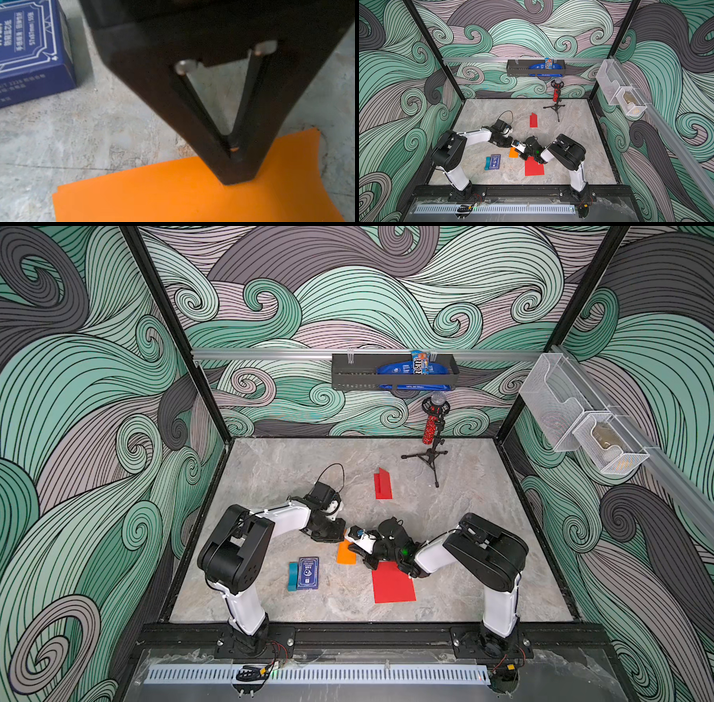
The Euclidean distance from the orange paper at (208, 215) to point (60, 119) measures 3.5 inches.
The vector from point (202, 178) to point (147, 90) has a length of 2.4 inches.
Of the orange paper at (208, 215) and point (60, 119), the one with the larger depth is point (60, 119).
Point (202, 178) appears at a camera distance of 4.4 inches.
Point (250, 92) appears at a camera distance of 3.2 inches.
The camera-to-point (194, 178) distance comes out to 4.4 inches.
